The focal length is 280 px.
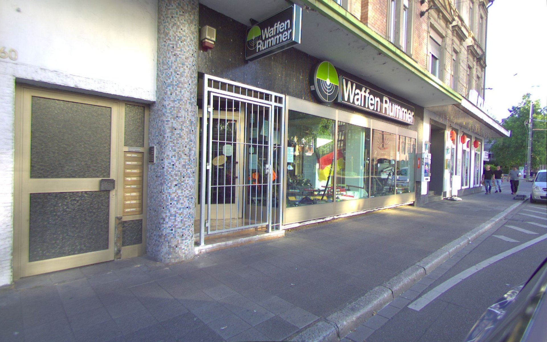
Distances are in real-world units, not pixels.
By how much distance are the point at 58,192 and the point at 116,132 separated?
1004mm

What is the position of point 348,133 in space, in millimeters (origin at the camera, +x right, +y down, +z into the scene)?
(2323, -990, 8418)

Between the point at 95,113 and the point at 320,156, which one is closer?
the point at 95,113

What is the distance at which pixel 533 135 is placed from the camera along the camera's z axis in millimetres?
40751

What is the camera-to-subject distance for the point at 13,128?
3082mm

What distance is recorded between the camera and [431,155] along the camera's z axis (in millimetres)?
11586

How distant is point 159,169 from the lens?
13.3 ft

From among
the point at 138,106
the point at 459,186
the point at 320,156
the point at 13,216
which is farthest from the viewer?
the point at 459,186

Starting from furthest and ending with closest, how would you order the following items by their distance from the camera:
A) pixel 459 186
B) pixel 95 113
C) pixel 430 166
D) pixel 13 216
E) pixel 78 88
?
pixel 459 186 > pixel 430 166 > pixel 95 113 > pixel 78 88 > pixel 13 216

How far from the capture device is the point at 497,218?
8.32 m

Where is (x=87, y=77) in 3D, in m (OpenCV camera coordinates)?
(-2.27, -1.08, 3.53)

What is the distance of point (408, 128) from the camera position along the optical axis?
9732 mm

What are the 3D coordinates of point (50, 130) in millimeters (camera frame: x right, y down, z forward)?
(-2684, -435, 3455)

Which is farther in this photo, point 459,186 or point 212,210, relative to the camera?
point 459,186

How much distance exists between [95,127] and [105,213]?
3.73 ft

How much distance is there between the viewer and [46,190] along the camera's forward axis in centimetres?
346

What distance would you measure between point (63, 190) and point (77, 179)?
203 mm

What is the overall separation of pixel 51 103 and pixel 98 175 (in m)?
0.98

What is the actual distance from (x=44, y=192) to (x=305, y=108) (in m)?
4.52

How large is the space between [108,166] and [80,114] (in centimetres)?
73

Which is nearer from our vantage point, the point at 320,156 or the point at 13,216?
the point at 13,216

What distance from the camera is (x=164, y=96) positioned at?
3935mm

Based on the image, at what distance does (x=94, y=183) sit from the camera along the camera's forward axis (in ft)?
12.5
